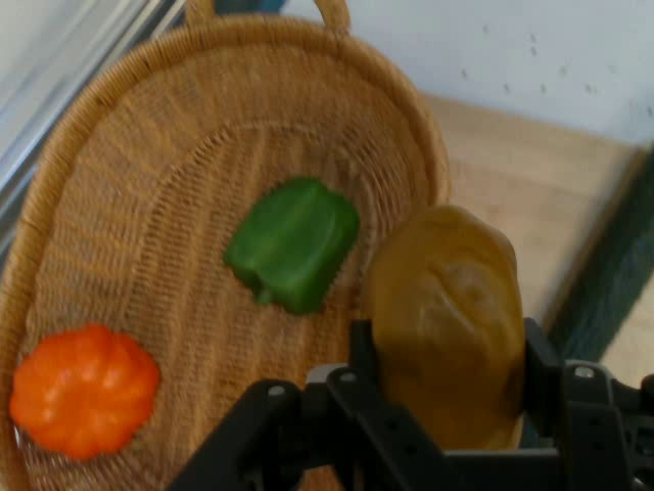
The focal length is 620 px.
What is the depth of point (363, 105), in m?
0.430
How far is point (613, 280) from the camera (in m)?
0.370
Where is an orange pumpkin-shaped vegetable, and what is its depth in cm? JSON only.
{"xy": [82, 387], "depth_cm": 36.0}
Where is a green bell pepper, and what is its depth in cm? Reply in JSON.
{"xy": [294, 242], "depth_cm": 36.8}
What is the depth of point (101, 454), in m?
0.403
